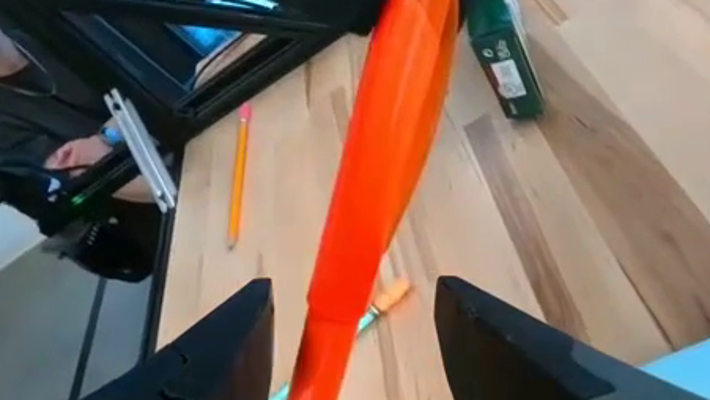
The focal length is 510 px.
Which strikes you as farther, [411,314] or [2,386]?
[2,386]

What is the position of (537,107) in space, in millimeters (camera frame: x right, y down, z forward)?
(117, -60, 344)

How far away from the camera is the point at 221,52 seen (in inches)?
27.83

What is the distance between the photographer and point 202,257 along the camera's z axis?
1.561ft

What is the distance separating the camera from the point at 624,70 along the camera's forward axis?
33.5 centimetres

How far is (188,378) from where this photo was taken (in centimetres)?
6.2

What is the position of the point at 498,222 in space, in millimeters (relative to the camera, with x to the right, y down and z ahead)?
(87, 14, 322)

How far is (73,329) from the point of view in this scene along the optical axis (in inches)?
86.41

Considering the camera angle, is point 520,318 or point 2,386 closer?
point 520,318

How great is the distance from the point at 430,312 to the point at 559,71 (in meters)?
0.19

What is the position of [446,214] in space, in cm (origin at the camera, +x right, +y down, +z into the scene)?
(6.0, 1.0, 34.8)

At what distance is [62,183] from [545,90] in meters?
0.65

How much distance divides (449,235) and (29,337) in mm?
2735

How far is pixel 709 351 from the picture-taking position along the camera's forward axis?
224mm

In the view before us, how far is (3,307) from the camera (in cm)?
276.8

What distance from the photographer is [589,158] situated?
0.31 meters

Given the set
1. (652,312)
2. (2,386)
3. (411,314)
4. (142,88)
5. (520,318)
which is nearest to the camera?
(520,318)

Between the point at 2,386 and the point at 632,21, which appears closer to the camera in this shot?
the point at 632,21

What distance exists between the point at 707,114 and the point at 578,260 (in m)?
0.10

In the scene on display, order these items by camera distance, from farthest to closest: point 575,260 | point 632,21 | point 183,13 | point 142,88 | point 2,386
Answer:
point 2,386
point 142,88
point 183,13
point 632,21
point 575,260

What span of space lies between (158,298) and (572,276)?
1.211 feet

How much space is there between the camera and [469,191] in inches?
13.70

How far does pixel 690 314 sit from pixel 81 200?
2.297 ft
